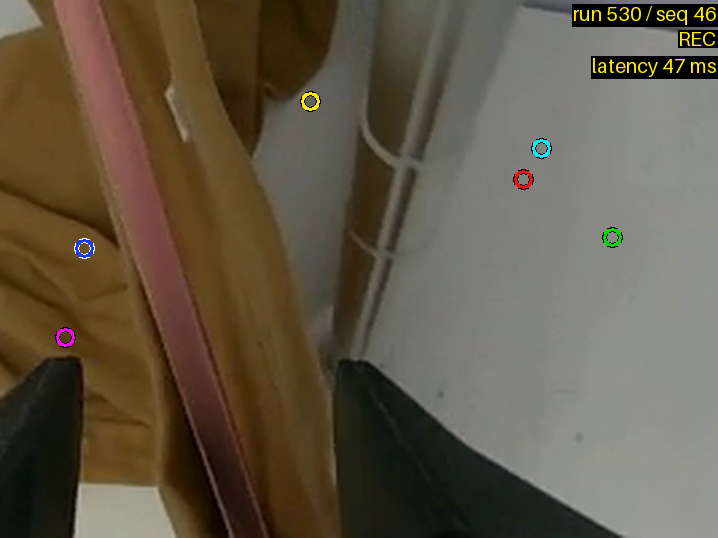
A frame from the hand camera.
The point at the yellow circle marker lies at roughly 531 millimetres from the camera.
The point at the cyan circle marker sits 538 millimetres from the camera.
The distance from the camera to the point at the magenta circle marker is 473 millimetres.
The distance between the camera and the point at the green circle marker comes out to 531 millimetres.
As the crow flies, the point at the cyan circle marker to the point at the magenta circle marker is 250 millimetres.
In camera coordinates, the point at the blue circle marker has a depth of 485 millimetres.
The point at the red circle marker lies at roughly 533 millimetres from the camera.
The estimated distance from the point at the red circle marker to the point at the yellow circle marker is 112 millimetres.
